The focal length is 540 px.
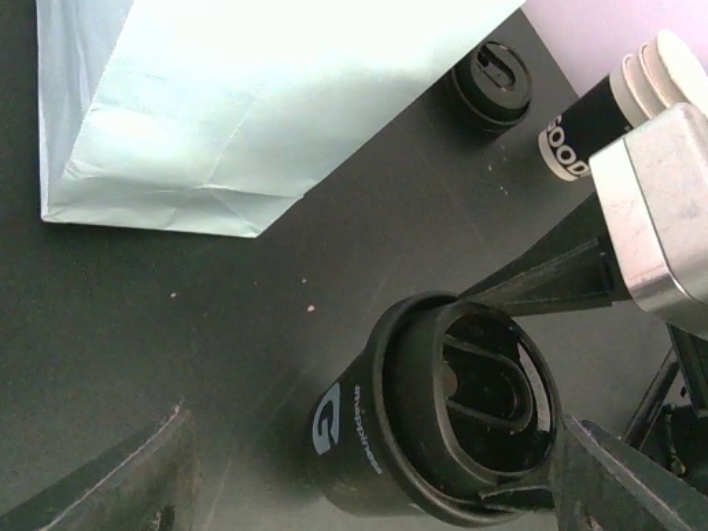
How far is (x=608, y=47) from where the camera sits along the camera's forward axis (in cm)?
66.5

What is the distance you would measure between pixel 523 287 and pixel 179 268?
17.5 centimetres

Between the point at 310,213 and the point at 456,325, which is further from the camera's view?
the point at 310,213

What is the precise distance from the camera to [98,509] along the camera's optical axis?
0.212 feet

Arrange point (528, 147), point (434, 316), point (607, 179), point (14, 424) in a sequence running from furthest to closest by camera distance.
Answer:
point (528, 147), point (14, 424), point (434, 316), point (607, 179)

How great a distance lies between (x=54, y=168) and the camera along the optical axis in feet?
0.774

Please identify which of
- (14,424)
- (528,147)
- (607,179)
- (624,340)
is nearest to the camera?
(607,179)

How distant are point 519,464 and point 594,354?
1.016ft

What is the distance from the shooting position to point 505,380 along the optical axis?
0.683 feet

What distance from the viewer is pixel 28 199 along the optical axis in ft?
0.845

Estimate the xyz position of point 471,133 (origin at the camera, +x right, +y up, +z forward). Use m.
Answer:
(0.107, 0.119, 0.484)

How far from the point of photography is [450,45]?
0.195 m

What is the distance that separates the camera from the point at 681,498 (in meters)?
0.062

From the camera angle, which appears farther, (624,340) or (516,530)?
(624,340)

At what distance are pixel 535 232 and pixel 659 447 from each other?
0.689 ft

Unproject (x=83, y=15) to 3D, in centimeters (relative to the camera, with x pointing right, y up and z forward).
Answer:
(-9.9, 9.1, 19.8)

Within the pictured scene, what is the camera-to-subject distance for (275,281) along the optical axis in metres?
0.313

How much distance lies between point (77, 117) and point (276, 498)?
0.632 feet

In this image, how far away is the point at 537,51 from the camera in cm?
63.0

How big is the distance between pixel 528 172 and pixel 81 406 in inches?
16.86

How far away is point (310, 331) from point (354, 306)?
0.123 ft

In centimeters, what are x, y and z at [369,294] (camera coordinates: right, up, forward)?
(1.0, -1.9, 34.8)

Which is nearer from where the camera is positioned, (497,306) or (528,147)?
(497,306)
